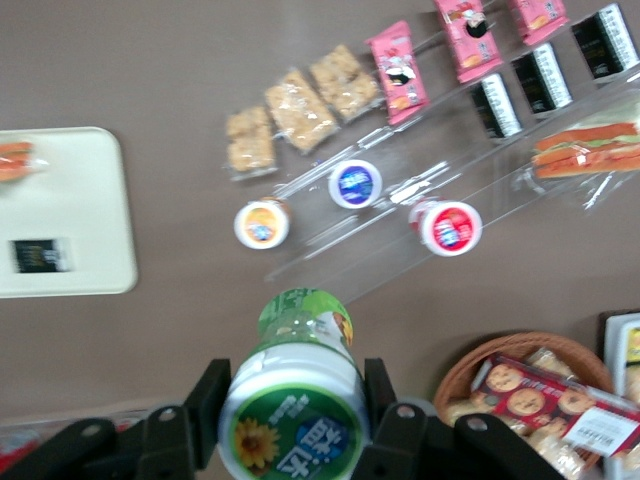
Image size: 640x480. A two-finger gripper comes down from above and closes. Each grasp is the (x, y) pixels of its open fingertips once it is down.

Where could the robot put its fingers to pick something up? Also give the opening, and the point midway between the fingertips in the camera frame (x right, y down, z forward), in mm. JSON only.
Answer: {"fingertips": [[245, 198], [287, 245]], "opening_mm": 77, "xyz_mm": [-71, -23, 476]}

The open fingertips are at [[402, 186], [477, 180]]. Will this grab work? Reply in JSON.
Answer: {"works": false, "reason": "slips"}

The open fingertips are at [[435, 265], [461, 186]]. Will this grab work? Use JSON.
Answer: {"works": true}

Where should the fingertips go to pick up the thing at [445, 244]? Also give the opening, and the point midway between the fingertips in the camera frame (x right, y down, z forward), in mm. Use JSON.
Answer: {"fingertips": [[426, 256], [460, 192]], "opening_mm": 77, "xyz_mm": [128, -16, 414]}

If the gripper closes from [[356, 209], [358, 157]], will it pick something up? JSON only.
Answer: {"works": true}

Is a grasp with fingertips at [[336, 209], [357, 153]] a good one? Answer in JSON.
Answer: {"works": true}

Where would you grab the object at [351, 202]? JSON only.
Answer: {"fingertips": [[322, 183], [384, 183]]}

